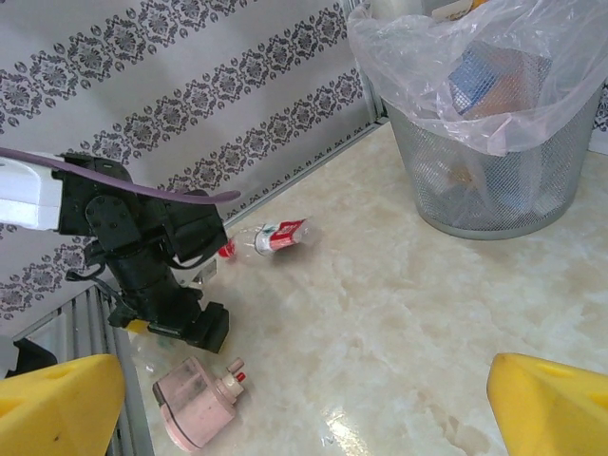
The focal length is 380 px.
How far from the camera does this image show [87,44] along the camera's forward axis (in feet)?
1.86

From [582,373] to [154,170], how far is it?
2.370ft

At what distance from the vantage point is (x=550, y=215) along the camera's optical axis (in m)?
0.46

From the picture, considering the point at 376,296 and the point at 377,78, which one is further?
the point at 376,296

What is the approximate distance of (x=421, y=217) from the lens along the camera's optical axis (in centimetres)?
55.7

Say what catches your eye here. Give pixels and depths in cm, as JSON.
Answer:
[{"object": "bin", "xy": [494, 180], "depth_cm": 41.2}]

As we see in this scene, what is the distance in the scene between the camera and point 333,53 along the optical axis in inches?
30.53

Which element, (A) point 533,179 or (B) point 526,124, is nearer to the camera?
(B) point 526,124

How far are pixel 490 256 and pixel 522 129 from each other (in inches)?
6.95

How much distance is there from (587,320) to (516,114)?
0.718ft

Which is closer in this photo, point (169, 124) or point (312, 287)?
point (312, 287)

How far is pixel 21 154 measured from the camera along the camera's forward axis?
314 millimetres

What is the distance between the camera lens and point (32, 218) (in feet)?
1.06

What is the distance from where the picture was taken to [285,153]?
82.2 centimetres

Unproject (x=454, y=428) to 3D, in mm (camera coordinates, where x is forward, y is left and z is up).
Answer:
(343, -139, -182)

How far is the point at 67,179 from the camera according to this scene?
1.071 feet

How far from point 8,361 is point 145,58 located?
482 mm

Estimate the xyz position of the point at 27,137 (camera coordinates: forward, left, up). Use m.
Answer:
(0.579, 0.434, 0.148)
